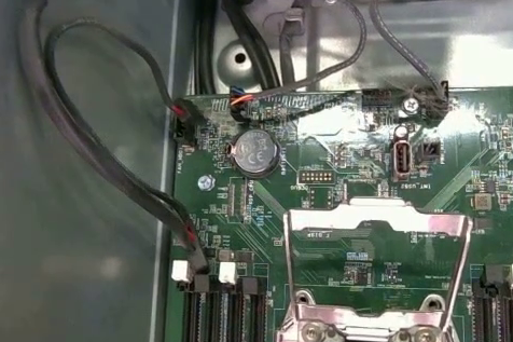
how far away is the round silvery coin battery from the camera in this shot
[inches] Roughly is fine. Number only.
8
Is the breadth of the round silvery coin battery smaller than 0.4 inches? True or false?
false
What depth would a depth sensor at the camera report for the green motherboard? [inches] Roughly is fine. Number only.
8
